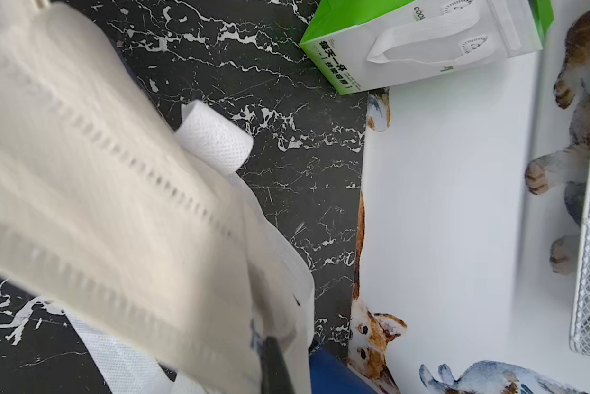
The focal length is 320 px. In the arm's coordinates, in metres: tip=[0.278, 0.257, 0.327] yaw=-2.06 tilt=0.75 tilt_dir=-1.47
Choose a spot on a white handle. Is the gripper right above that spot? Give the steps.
White handle: pixel (435, 28)
Going straight down, the gripper lands at: (87, 203)
Offset right in the image ≈ 0.301 m
Offset up in the image ≈ 0.175 m
Image right, in the arm's axes = (cos(yaw), sin(yaw)) = (cos(-2.06), sin(-2.06)) = (-0.470, -0.883)
Image up, in the arm's axes = (-sin(yaw), cos(yaw)) = (0.883, -0.470)
Move = offset right × image right + offset up × image up = 0.301 × (-0.470, -0.883) + 0.175 × (0.883, -0.470) = (0.013, -0.348) m
Goal = tip + move = (0.278, 0.257) + (0.013, -0.348) = (0.291, -0.091) m
Distance to move = √(0.013² + (-0.348)²) = 0.348 m
Lined up (within 0.02 m)? 0.348 ≥ 0.02, so no
